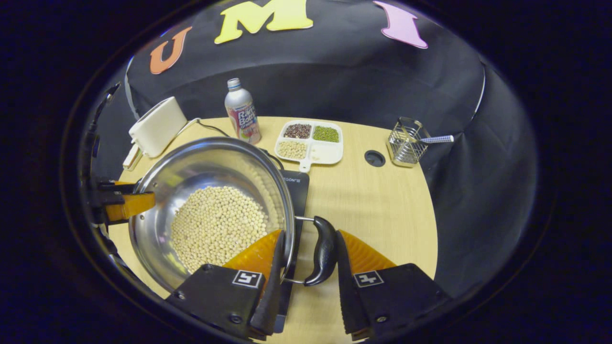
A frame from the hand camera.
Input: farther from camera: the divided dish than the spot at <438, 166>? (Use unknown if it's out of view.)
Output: nope
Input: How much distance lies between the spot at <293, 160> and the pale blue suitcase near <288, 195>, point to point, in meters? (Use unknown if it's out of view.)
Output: unknown
